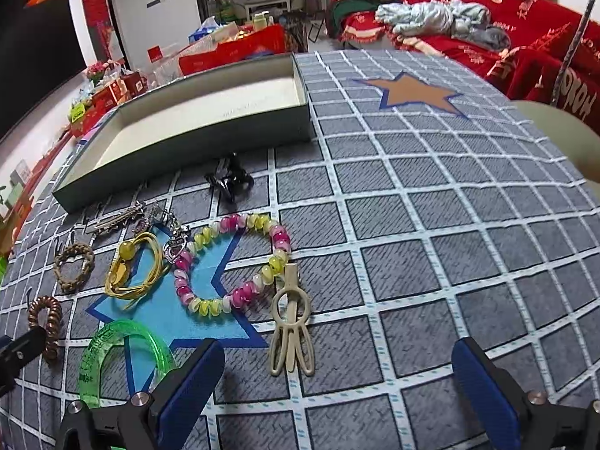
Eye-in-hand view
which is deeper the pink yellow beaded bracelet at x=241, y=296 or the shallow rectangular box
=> the shallow rectangular box
